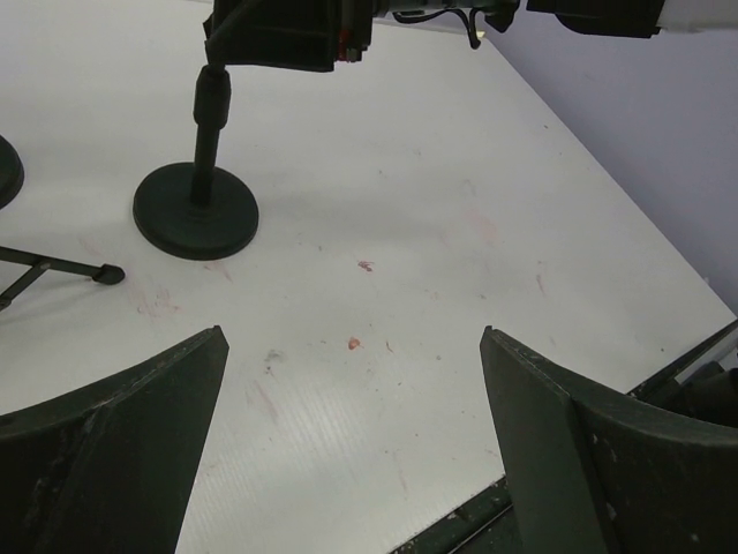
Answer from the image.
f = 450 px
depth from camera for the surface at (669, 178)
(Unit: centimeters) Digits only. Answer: 76.0
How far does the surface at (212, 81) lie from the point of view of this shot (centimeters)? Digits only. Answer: 31.3
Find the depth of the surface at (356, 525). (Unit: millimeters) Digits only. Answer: 326
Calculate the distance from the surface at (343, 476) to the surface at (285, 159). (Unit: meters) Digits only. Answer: 0.341
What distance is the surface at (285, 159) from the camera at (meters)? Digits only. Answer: 0.512
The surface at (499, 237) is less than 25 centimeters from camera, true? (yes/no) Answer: No.
